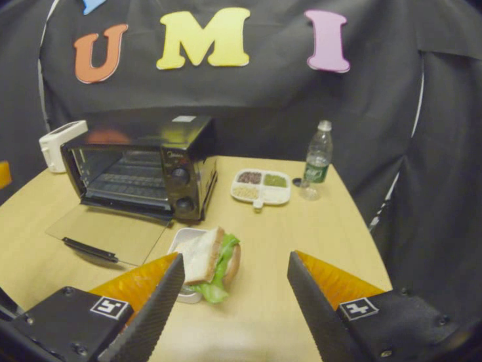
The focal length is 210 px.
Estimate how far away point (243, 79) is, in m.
0.669
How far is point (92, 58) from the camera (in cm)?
62.1
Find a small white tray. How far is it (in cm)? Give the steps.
Position in the image: (271, 194)
Edge pixels: (232, 186), (290, 193)
Size in pixels = sqrt((290 - 232)^2 + (193 - 186)^2) = 58 px
Real size ≈ 16.3 cm
Distance = focal length * real size / size in pixels = 210 * 16.3 / 58 = 59.0 cm
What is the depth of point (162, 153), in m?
0.366
